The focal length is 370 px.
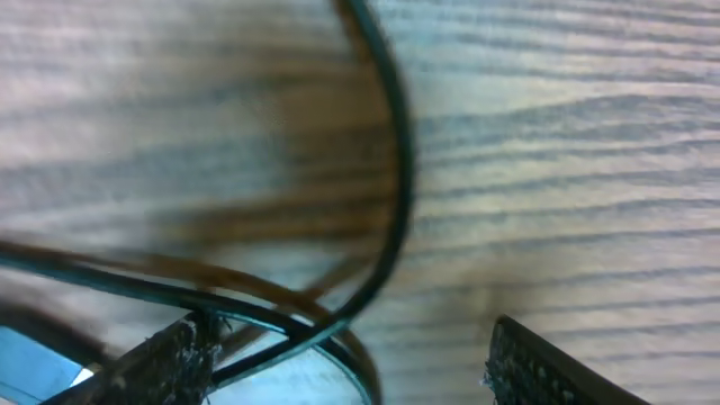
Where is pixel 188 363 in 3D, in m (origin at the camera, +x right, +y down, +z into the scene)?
(-0.037, 0.036, 0.080)

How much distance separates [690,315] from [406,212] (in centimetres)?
9.2

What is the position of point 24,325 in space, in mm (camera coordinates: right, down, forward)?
(-86, 32, 94)

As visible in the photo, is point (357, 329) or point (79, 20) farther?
point (357, 329)

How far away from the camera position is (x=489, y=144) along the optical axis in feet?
0.292

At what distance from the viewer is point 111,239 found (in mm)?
89

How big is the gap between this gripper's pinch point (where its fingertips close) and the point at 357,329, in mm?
5

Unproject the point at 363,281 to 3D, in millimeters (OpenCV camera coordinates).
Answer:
(2, 21, 97)

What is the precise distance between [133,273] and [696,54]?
0.148 metres

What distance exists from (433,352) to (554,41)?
3.39 inches

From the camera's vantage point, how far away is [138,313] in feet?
0.311

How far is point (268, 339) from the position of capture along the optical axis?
3.91 inches

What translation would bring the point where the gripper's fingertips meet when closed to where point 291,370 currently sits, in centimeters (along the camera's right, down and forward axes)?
(-1.8, 1.3, 0.7)

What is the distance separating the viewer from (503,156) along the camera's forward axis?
9.0 cm

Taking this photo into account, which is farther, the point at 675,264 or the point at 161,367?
the point at 675,264

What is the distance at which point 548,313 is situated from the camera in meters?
0.103

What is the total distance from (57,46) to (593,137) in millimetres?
125

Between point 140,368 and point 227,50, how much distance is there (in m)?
0.065

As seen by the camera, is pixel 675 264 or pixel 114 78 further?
pixel 675 264

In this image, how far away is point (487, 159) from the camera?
0.295 ft

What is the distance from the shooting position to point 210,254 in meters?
0.092

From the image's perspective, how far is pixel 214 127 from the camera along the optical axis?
8.4cm

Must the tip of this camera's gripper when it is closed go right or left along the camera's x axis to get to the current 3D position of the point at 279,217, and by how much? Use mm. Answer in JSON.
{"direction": "left", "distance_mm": 19}

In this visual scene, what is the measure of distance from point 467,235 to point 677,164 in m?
0.057
